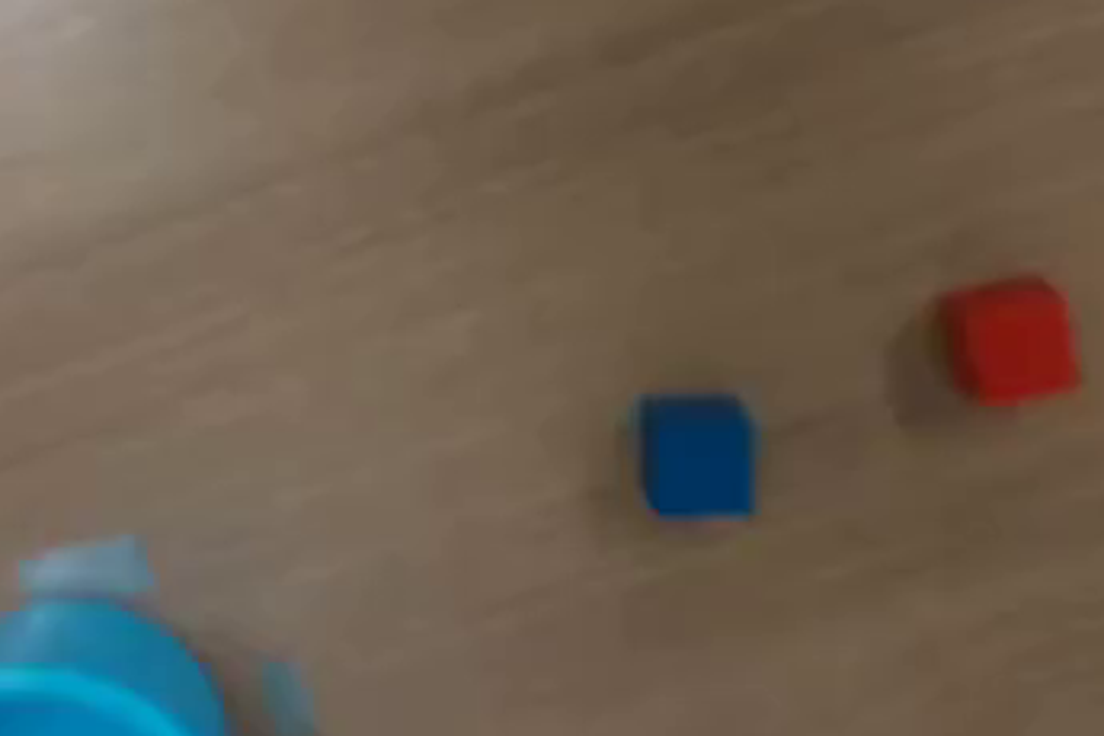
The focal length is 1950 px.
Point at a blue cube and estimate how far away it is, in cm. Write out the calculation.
Position in the image: (699, 440)
Opposite edges: (696, 395), (696, 516)
Size in pixels = 516 − 395 = 121 px
Physical size ≈ 3.2 cm
Depth = focal length × physical size / size in pixels = 1950 × 3.2 / 121 = 51.6 cm
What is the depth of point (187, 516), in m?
0.517
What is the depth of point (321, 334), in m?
0.509
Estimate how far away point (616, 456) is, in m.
0.516
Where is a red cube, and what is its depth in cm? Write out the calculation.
Position in the image: (1003, 328)
Opposite edges: (999, 283), (1022, 400)
Size in pixels = √((1022 − 999)² + (400 − 283)²) = 119 px
Physical size ≈ 3.0 cm
Depth = focal length × physical size / size in pixels = 1950 × 3.0 / 119 = 49.2 cm
